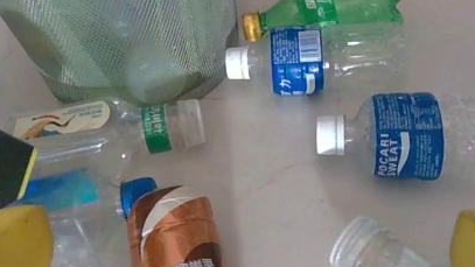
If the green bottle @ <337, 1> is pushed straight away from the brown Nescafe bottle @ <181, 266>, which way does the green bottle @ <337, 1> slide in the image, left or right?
right
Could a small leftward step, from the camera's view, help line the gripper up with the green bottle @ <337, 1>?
no
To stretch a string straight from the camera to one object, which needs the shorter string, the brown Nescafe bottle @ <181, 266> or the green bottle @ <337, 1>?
the brown Nescafe bottle
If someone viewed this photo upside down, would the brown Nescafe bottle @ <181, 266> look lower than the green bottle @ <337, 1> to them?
no
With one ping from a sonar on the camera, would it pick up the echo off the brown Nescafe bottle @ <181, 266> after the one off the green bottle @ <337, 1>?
no
